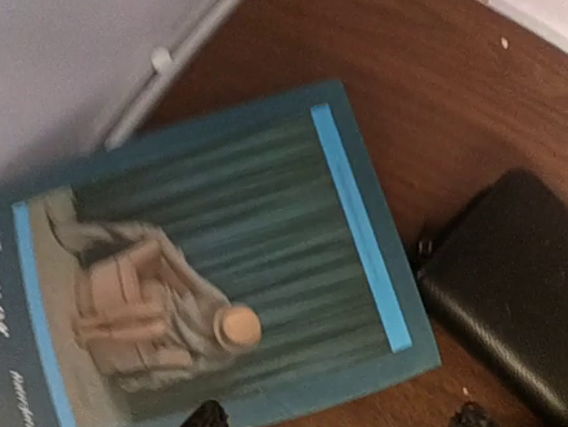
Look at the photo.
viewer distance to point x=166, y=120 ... 29.6 cm
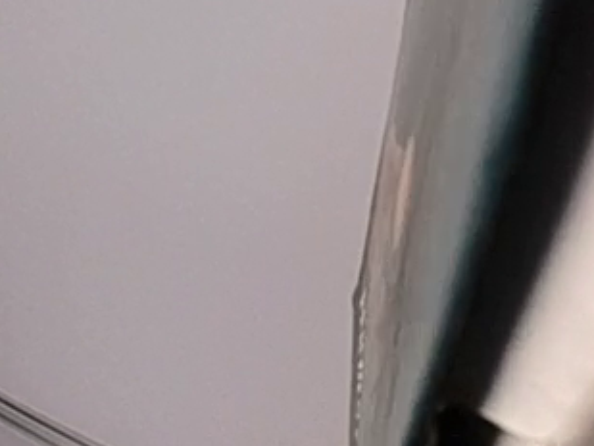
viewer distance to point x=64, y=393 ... 86.8 cm
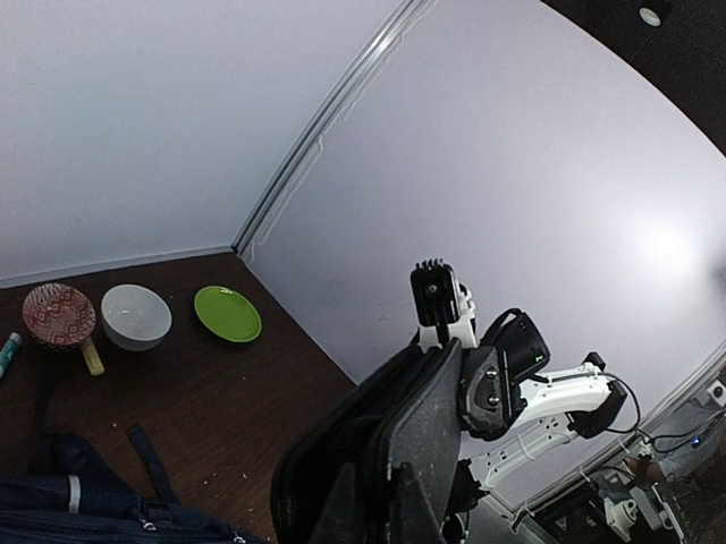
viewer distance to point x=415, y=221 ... 82.2 cm
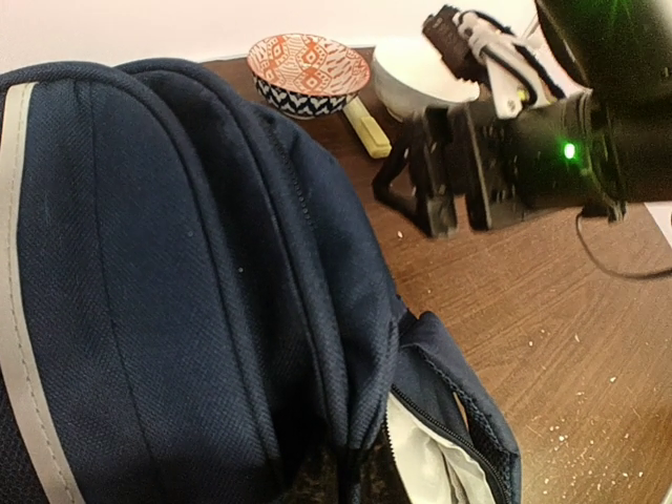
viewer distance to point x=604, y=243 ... 37.4 cm
